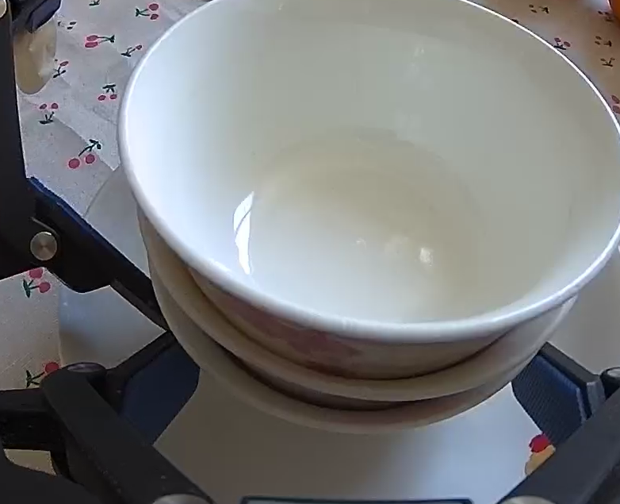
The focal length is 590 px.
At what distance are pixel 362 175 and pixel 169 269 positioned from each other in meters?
0.062

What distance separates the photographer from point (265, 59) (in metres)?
0.135

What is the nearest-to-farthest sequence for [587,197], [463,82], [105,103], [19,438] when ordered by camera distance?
[19,438] → [587,197] → [463,82] → [105,103]

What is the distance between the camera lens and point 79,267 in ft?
0.495

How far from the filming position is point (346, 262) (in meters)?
0.131

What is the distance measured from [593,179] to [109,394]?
0.099 metres

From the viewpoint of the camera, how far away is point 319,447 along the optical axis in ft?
0.579

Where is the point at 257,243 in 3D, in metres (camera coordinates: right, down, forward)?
(-0.012, -0.002, 0.132)

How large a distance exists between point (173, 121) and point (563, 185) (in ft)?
0.273

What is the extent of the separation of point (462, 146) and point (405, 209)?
2.1cm

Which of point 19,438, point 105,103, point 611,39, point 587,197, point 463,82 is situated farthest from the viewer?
point 611,39

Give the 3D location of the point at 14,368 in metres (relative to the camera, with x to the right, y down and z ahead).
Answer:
(-0.113, 0.046, 0.203)

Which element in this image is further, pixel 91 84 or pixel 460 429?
pixel 91 84

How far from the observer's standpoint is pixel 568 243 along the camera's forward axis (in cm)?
10.6

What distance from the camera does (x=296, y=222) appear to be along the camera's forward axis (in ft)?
0.448

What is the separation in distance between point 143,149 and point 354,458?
0.115 meters

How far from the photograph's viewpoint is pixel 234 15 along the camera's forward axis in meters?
0.127

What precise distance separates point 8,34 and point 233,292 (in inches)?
4.19

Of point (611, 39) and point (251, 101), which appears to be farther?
point (611, 39)

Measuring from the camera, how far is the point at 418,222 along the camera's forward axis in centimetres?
13.7

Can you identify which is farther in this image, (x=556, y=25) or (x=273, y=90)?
(x=556, y=25)

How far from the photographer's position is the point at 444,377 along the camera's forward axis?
9.3 centimetres

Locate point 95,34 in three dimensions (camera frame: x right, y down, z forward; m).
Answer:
(-0.124, -0.121, 0.305)
